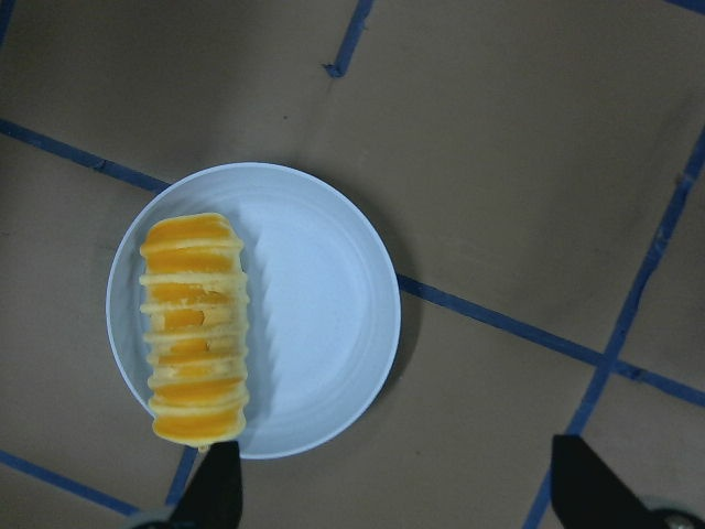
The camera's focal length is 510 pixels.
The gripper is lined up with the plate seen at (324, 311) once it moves 3.4 cm to the left and 0.8 cm up.
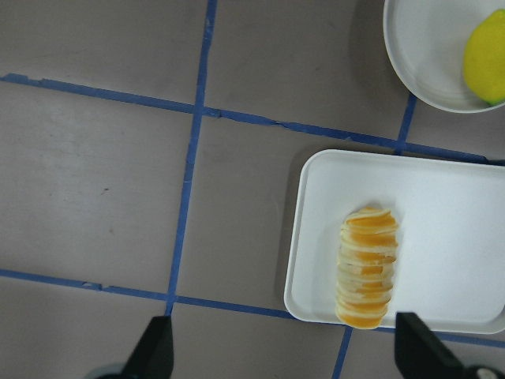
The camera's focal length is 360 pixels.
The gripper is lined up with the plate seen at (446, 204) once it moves 22.0 cm to the right and 1.3 cm up.
